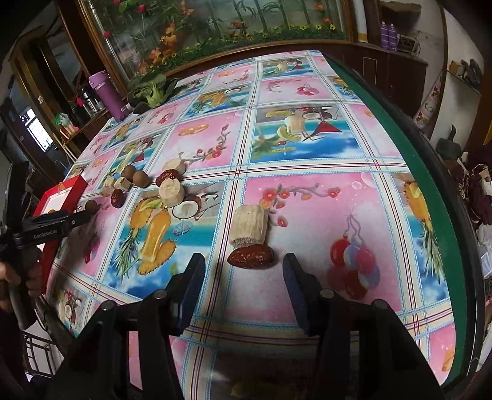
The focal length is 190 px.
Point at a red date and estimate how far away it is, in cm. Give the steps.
Position in the image: (251, 258)
Opposite edges: (228, 256), (275, 256)
Span in pixels = 275 − 228 = 47 px
Real span ≈ 3.1 cm
Depth = focal length × real span / span in pixels = 190 × 3.1 / 47 = 12.5 cm
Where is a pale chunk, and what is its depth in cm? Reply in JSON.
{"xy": [251, 226], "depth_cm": 12.1}
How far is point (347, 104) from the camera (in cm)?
21.9
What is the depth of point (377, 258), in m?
0.104
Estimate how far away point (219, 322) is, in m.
0.107
